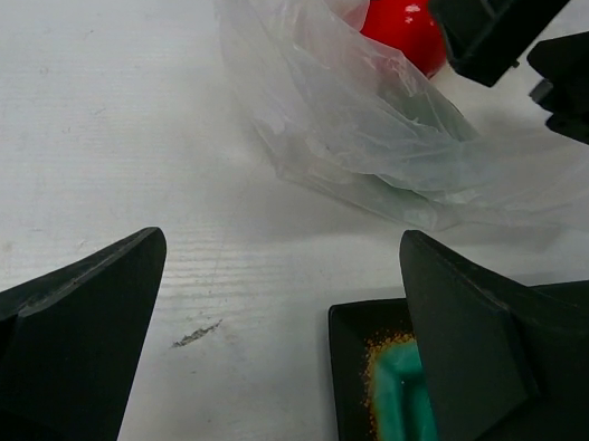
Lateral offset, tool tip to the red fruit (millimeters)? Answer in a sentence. I'd say 65 millimetres right.
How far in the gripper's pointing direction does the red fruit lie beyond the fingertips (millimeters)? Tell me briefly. Approx. 161 millimetres.
